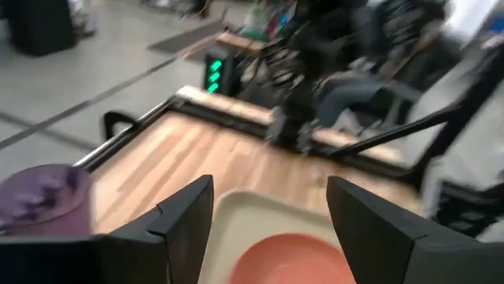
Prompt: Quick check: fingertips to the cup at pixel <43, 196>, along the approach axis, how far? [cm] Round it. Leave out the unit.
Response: 17

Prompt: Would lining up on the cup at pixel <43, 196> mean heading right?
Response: no

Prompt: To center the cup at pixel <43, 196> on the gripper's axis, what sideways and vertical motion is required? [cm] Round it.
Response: left by 26 / down by 11

